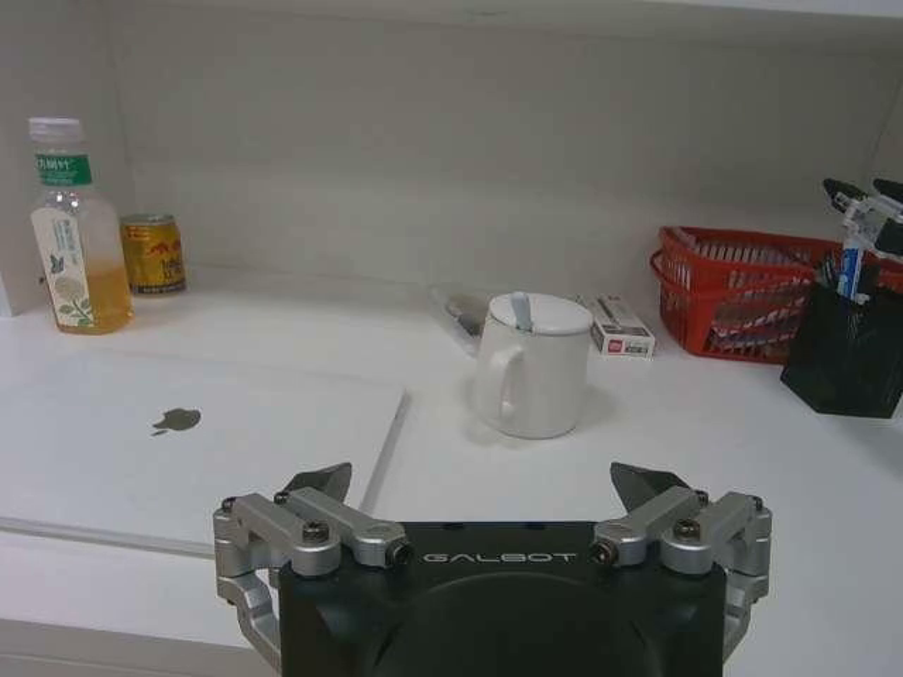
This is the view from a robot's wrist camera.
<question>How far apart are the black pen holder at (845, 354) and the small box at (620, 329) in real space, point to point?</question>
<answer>21.1 centimeters</answer>
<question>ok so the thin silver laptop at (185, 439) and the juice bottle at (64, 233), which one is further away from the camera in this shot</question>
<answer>The juice bottle</answer>
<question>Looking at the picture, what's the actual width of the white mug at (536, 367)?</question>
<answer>8.8 centimeters</answer>
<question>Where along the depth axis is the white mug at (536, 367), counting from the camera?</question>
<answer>42.3 centimeters</answer>
